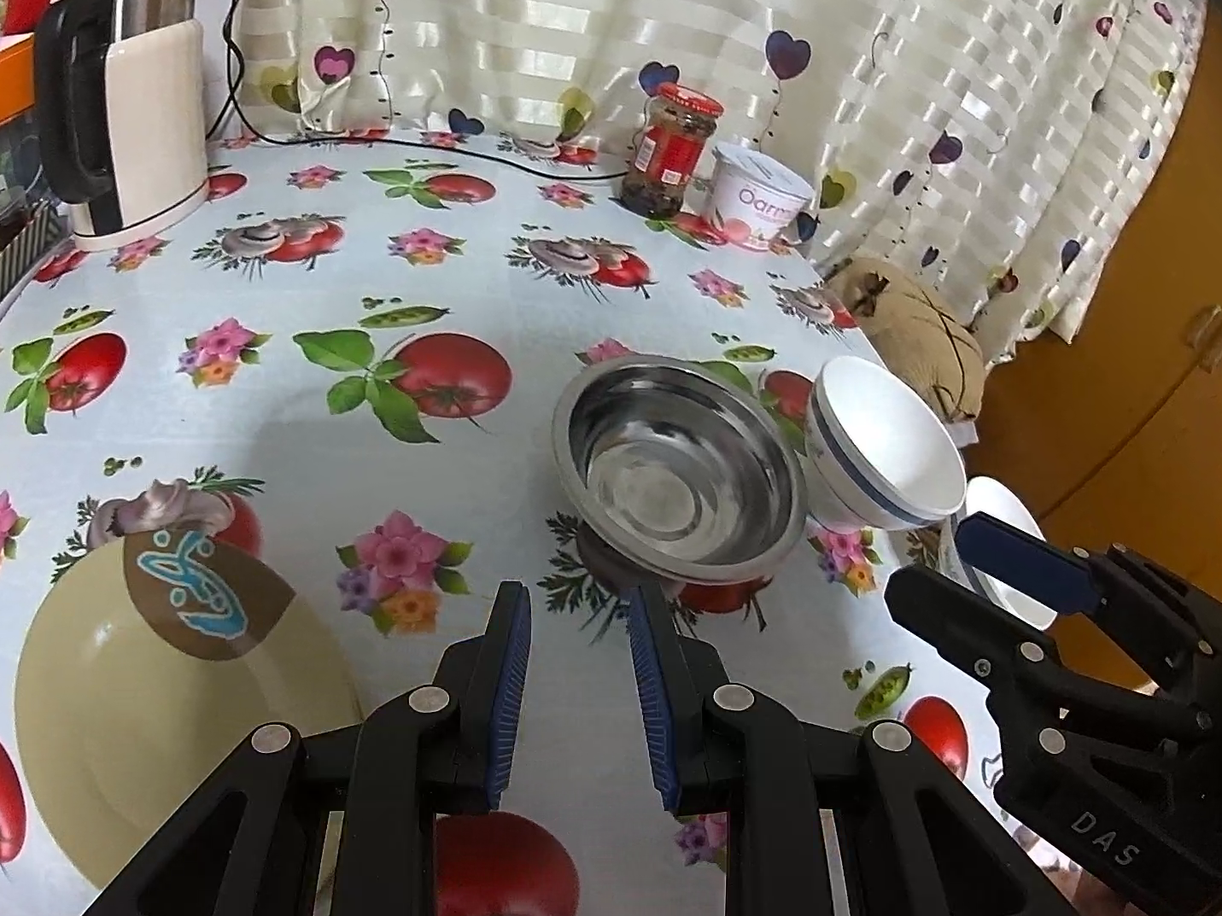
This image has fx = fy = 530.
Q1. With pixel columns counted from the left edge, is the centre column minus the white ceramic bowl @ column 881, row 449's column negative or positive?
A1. negative

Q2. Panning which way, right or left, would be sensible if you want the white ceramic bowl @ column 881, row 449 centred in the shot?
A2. right

